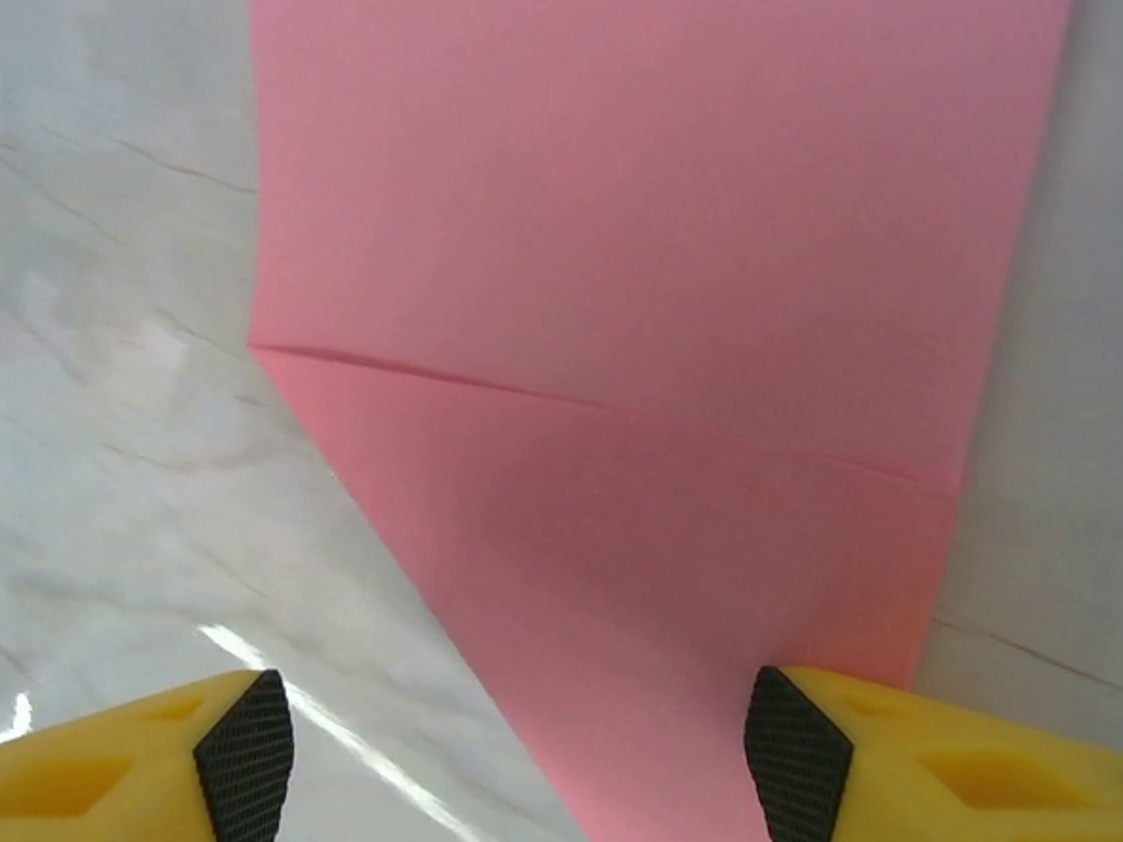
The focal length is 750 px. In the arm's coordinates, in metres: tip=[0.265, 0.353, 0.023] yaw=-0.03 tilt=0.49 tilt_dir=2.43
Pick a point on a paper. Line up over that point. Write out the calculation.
Paper: pixel (635, 249)
Going straight down, the gripper lands at: (555, 662)
Error right in the picture ≈ 0.011 m
Error up in the picture ≈ 0.055 m
Picture right, in the arm's axes = (cos(yaw), sin(yaw)) = (cos(-0.03), sin(-0.03)) = (1.000, -0.030)
Picture up, in the arm's axes = (-sin(yaw), cos(yaw)) = (0.030, 1.000)
Move = error right * picture right + error up * picture up = 0.011 * (1.000, -0.030) + 0.055 * (0.030, 1.000) = (0.013, 0.055) m
Goal = tip + move = (0.265, 0.353) + (0.013, 0.055) = (0.278, 0.408) m
Length of the move = sqrt(0.013^2 + 0.055^2) = 0.057 m
Lined up to begin with (within 0.02 m)? 0.057 >= 0.02, so no
